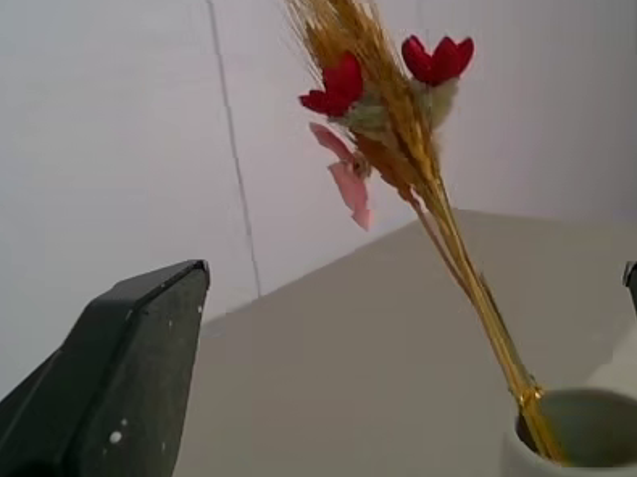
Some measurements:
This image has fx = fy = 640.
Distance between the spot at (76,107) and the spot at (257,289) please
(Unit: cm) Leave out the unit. 29.9
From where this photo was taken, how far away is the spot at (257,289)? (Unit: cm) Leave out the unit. 77.8
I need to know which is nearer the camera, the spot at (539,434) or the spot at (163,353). spot at (163,353)
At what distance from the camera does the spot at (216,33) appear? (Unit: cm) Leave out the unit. 69.3
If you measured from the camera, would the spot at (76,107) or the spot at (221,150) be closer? spot at (76,107)
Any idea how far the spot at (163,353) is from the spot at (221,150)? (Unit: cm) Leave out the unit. 65.0
